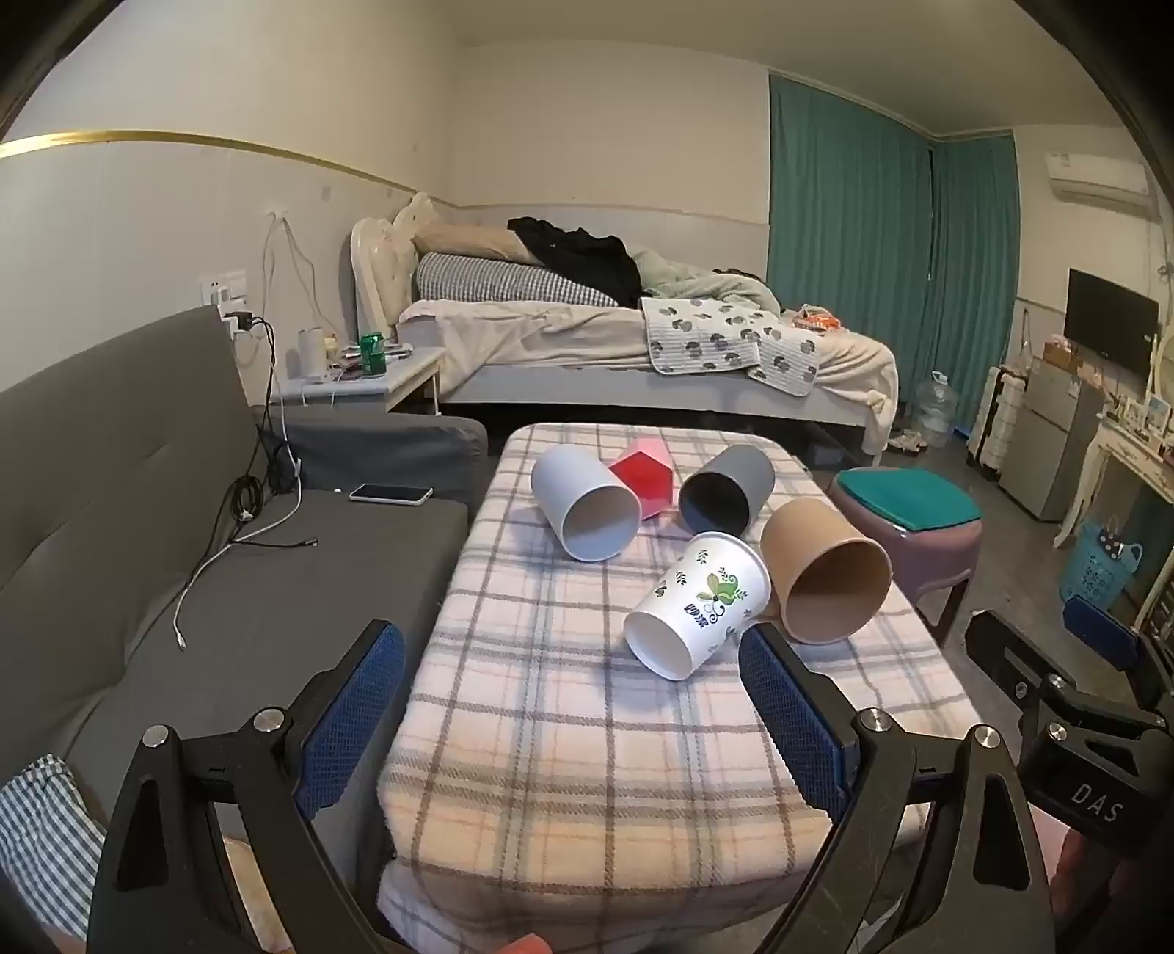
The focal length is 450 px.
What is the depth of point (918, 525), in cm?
51.6
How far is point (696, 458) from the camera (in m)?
0.569
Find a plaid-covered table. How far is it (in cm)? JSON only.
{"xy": [588, 734], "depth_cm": 23.1}
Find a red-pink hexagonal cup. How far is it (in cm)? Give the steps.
Pixel: (646, 478)
Edges: (631, 447), (671, 506)
Span in the image = sqrt((671 - 631)^2 + (506 - 447)^2) = 71 px
Physical span: about 6.8 cm
Distance from the camera = focal length * physical span / span in the image = 450 * 6.8 / 71 = 43.1 cm
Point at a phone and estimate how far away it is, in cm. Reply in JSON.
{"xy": [389, 494], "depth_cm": 85.0}
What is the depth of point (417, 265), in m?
1.619
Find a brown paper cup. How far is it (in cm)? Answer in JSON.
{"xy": [826, 580], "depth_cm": 32.4}
